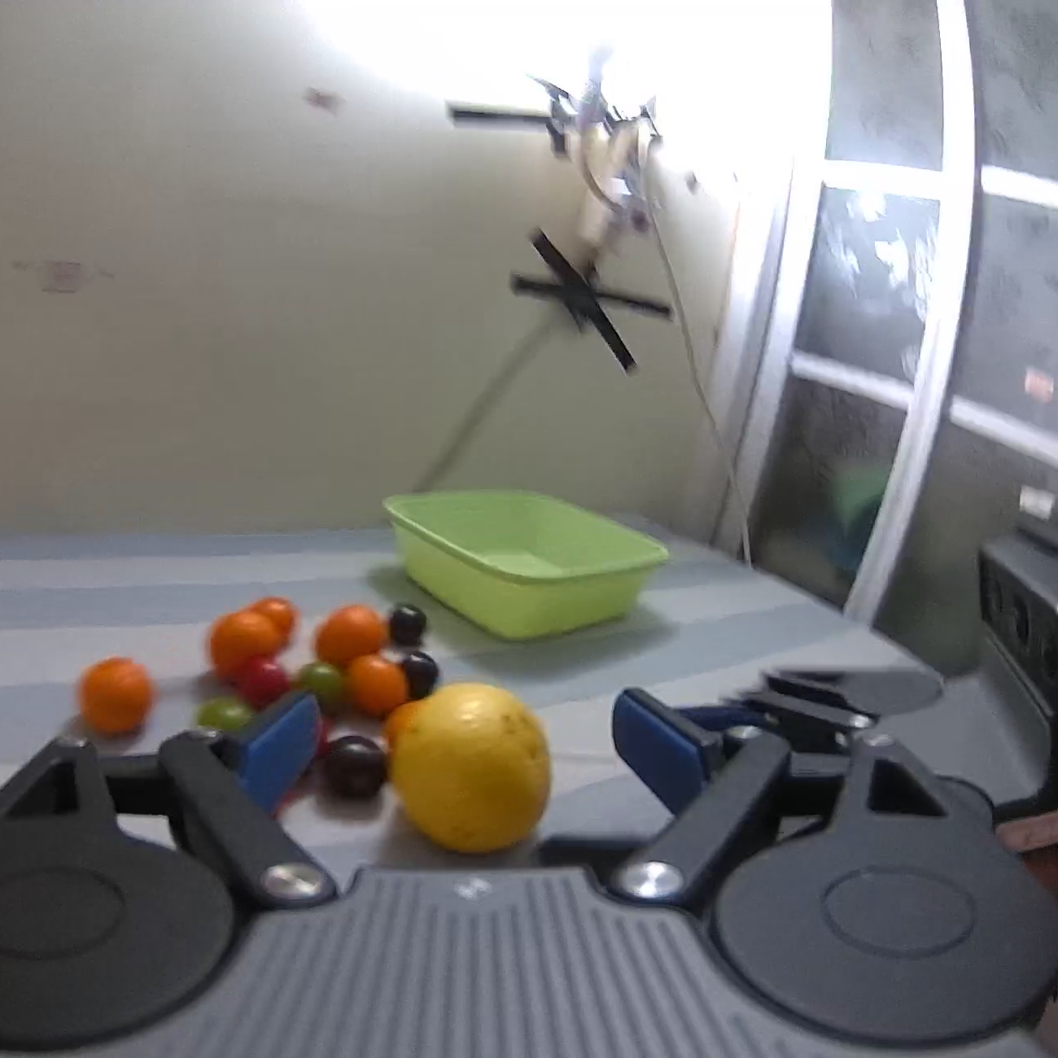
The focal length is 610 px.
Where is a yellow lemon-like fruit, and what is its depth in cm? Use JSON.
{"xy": [469, 762], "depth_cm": 21.4}
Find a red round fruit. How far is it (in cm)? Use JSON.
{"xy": [261, 681], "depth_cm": 28.4}
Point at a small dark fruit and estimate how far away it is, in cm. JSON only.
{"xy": [356, 762], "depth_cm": 24.4}
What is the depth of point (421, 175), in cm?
47.4
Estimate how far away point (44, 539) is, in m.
0.435
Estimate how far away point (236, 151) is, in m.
0.389
